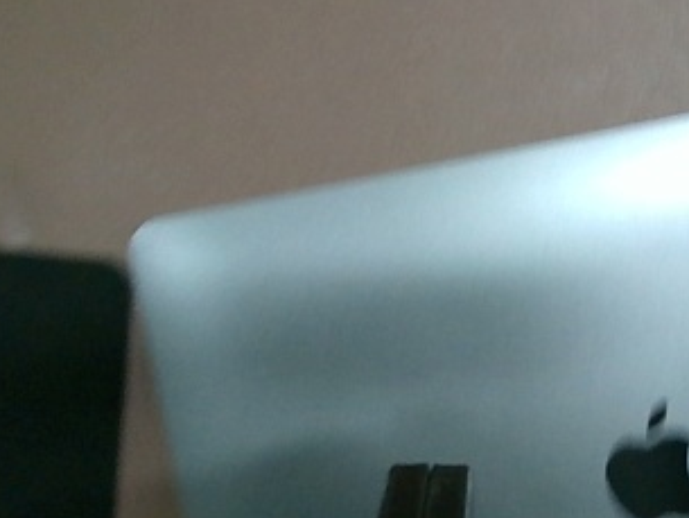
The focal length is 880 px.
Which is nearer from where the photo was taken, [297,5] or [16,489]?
[297,5]

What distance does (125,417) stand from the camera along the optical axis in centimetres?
31.3

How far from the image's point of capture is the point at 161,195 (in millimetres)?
305

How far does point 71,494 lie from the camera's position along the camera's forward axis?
319 mm

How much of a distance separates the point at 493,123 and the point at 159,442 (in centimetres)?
15.4

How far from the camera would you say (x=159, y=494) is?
0.31m

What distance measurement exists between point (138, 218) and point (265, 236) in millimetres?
46

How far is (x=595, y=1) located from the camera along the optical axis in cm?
26.9

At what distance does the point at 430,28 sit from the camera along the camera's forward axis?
0.923ft

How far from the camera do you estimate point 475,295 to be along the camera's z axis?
27.8cm

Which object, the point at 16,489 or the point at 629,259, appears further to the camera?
the point at 16,489

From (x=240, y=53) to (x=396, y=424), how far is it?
0.432 feet

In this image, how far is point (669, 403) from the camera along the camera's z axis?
0.880 ft

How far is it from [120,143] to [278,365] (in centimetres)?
9.2

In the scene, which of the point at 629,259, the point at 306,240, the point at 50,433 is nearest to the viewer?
the point at 629,259

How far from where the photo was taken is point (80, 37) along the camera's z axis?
1.006 feet

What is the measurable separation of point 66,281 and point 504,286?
0.15 metres

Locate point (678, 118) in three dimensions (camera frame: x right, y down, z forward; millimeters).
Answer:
(105, -44, 262)

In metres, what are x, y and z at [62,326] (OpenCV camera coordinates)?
(-0.093, 0.022, 0.315)

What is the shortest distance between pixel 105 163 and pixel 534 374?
0.521ft

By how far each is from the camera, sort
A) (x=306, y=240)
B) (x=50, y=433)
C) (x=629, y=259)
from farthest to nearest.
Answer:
(x=50, y=433) > (x=306, y=240) > (x=629, y=259)

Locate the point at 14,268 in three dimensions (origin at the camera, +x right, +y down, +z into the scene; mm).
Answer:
(-110, 2, 317)
